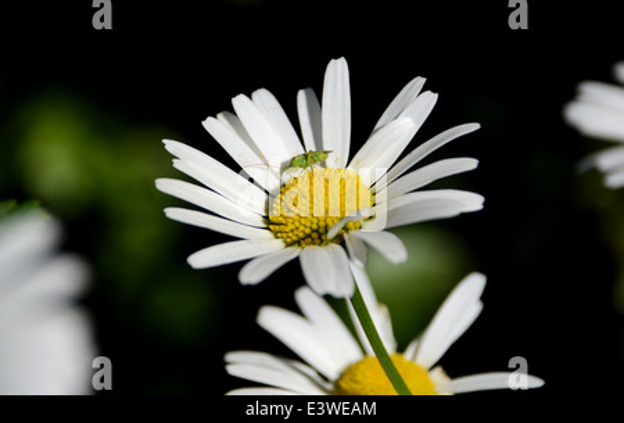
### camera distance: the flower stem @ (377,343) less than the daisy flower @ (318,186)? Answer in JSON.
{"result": true}

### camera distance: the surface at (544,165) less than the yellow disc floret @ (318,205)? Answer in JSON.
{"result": false}

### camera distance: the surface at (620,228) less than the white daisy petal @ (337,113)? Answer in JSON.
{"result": false}

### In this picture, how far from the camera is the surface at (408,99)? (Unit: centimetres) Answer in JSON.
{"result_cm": 16}

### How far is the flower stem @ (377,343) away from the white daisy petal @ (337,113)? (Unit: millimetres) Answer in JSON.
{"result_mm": 41}

